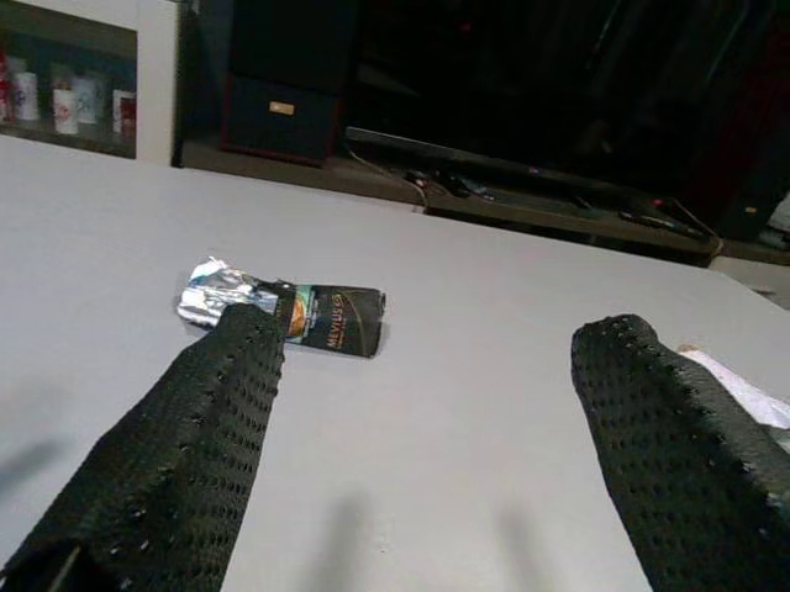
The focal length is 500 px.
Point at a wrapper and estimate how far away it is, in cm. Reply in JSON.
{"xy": [325, 317], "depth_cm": 31.1}
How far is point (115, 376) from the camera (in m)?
0.253
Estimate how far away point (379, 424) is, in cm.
27.0
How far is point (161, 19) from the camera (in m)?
0.835
